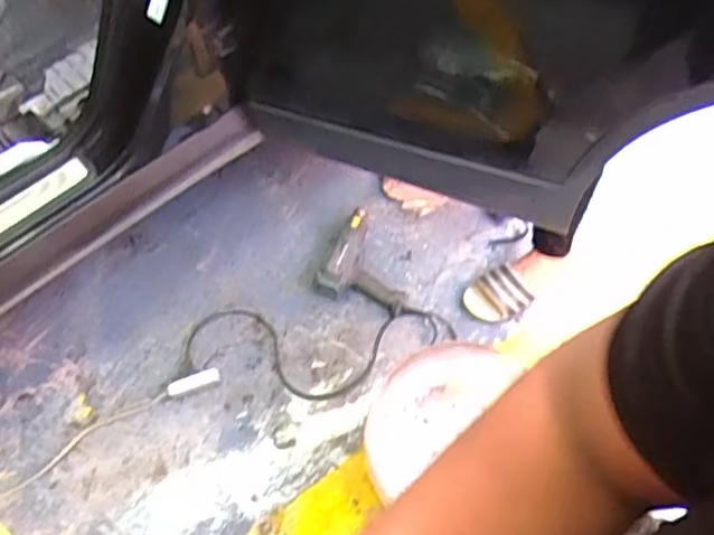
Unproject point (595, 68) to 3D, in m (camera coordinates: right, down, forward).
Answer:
(0.478, -0.397, 1.350)

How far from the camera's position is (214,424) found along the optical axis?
1413 mm

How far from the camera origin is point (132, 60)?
110.9cm

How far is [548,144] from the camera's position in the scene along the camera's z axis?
4.026ft

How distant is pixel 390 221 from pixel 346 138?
0.444m

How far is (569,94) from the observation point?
1315 millimetres

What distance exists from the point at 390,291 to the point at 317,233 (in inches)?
9.60

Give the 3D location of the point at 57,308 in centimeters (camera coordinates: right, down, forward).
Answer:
(-67.0, 9.1, 151.1)

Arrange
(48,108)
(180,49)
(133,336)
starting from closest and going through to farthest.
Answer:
(180,49) < (48,108) < (133,336)

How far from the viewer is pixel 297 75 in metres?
1.108

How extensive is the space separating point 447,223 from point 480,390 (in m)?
0.444

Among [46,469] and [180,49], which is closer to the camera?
[180,49]

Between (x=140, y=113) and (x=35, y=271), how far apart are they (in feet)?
1.117

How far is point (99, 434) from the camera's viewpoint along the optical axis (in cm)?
139.5

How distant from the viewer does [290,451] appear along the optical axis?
1.407 meters

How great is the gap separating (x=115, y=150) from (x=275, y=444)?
66.9 centimetres

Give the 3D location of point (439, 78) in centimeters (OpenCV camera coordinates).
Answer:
(20.1, -46.1, 165.0)

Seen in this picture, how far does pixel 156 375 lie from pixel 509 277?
2.620 ft

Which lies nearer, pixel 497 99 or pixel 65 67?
pixel 65 67

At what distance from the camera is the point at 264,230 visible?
64.09 inches

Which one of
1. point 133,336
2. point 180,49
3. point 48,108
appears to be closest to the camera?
point 180,49

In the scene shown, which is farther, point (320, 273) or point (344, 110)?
point (320, 273)

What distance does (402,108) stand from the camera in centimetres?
108.9
